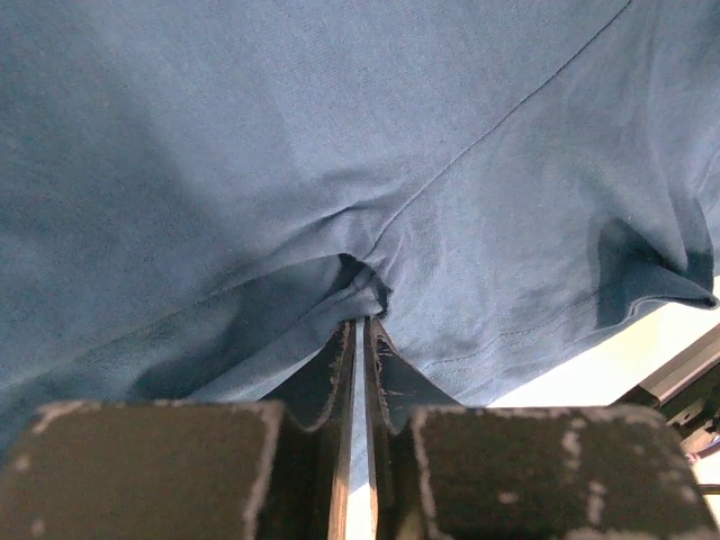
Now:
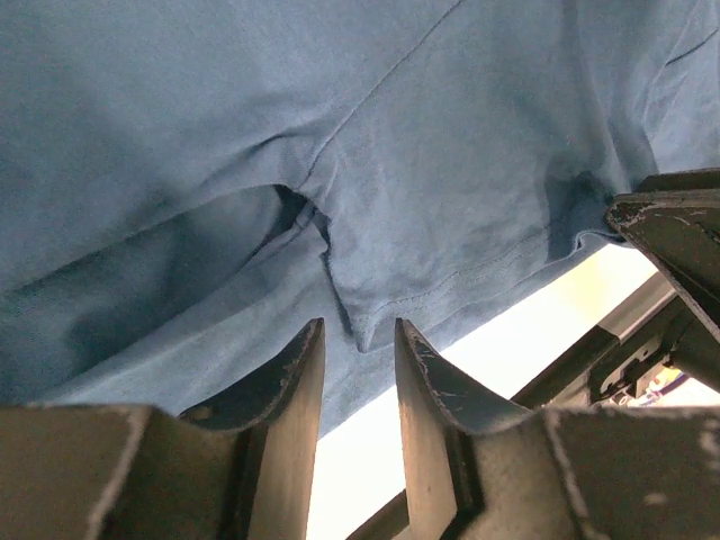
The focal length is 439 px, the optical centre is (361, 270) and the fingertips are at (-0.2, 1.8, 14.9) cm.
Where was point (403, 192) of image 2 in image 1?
[461, 262]
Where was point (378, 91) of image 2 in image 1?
[449, 170]
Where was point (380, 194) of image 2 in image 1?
[440, 264]
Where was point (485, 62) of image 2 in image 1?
[555, 144]
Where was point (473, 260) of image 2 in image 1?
[520, 324]
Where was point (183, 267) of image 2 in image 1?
[243, 324]
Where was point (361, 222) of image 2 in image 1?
[419, 290]
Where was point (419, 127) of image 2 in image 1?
[483, 201]
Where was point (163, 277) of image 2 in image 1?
[223, 334]
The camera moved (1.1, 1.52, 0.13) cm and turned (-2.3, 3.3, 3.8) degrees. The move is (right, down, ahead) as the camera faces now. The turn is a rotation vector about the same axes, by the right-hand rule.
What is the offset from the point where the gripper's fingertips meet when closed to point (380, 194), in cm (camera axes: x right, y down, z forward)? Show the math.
Same point in image 1: (440, 264)
Lens distortion: small
With the camera's turn undone = (440, 264) rotated by (2.3, -3.3, -3.8) degrees = (413, 242)
Parallax in y = 242 − 194 = 48 px
Pixels from centre = 242 − 270 = -28 px
Depth = (focal length × move down − pixels from centre × move ahead) / parallax = (439 × 1.52 − (-28) × 0.13) / 48 = (667.28 − (-3.64)) / 48 = 670.92 / 48 = 14.0 cm
Right of the camera = (x − centre x) × depth / focal length = (380 − 361) × 14.0 / 439 = 0.6 cm
Down from the camera = (y − centre y) × depth / focal length = (194 − 270) × 14.0 / 439 = -2.4 cm
Offset = (right, down, depth) − fingertips = (0.6, -2.4, 14.0) − (-0.2, 1.8, 14.9) = (0.8, -4.2, -0.9) cm
Would the fingertips close on that exact spot? no
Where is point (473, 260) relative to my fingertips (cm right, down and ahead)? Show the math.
Same point in image 1: (520, 324)
Lens distortion: small
With the camera's turn undone = (520, 324) rotated by (2.3, -3.3, -3.8) degrees = (494, 296)
Parallax in y = 296 − 260 = 36 px
Pixels from centre = 296 − 270 = 26 px
Depth = (focal length × move down − pixels from centre × move ahead) / parallax = (439 × 1.52 − 26 × 0.13) / 36 = (667.28 − 3.38) / 36 = 663.9 / 36 = 18.4 cm
Right of the camera = (x − centre x) × depth / focal length = (473 − 361) × 18.4 / 439 = 4.7 cm
Down from the camera = (y − centre y) × depth / focal length = (260 − 270) × 18.4 / 439 = -0.4 cm
Offset = (right, down, depth) − fingertips = (4.7, -0.4, 18.4) − (-0.2, 1.8, 14.9) = (4.9, -2.2, 3.5) cm
Would the fingertips close on that exact spot? no
